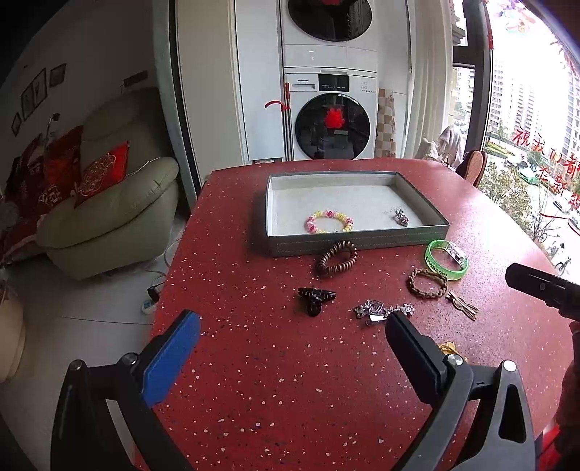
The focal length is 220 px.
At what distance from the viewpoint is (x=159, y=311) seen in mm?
249

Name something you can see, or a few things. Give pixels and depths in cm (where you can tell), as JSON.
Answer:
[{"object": "small silver charm", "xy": [401, 218], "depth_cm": 35.0}, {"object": "grey tray", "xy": [276, 250], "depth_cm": 30.4}, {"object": "green sofa", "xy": [109, 217], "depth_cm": 75.1}, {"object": "brown coil bracelet", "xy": [337, 258]}, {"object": "pink-and-yellow bead bracelet", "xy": [329, 221]}, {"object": "green bangle", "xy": [447, 260]}]

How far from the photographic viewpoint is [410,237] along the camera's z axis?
11.97 inches

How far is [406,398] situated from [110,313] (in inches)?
50.69

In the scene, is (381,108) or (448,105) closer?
(448,105)

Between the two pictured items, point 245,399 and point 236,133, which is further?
point 236,133

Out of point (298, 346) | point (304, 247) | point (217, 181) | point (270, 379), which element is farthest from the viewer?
point (217, 181)

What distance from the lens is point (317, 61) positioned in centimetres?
95.9

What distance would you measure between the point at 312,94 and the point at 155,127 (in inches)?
39.50

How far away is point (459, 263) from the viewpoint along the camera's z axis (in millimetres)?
280

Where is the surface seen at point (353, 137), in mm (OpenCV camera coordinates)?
(406, -729, 1308)

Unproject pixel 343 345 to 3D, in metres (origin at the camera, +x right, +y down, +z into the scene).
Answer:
(0.052, 0.100, 0.210)

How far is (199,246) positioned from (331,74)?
128.8 cm

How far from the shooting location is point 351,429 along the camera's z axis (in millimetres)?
143

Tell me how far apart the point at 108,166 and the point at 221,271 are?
125.3cm

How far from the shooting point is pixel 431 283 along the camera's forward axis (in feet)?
0.85

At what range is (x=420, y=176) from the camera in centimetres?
52.4

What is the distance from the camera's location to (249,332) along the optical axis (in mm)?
229
